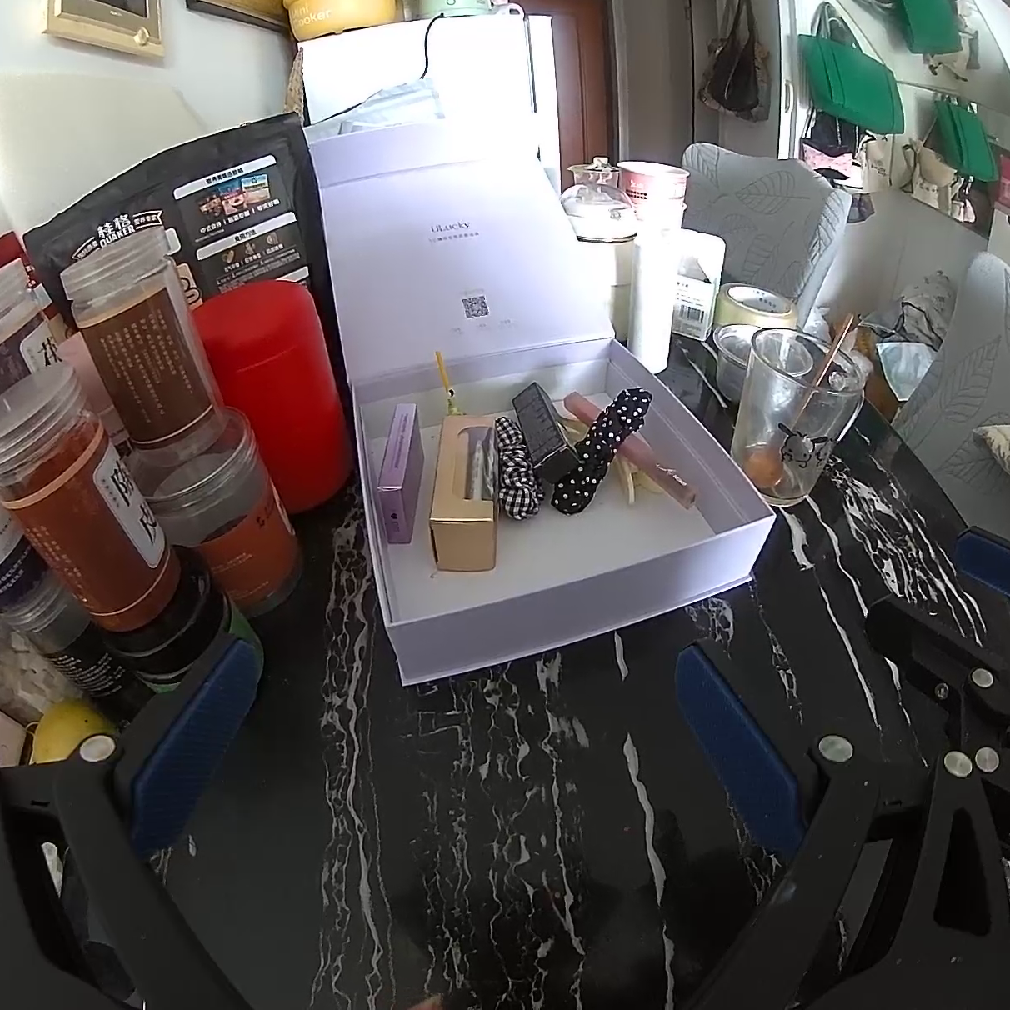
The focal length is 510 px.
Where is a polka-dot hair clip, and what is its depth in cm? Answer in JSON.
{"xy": [601, 451], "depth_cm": 32.5}
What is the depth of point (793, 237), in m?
0.55
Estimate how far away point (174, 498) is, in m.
0.23
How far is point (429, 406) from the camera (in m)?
0.41
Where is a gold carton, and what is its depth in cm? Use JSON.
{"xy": [463, 501], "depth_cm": 29.2}
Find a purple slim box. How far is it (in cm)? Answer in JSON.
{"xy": [402, 473], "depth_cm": 30.7}
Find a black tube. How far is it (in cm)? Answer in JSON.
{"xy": [542, 431], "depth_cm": 34.1}
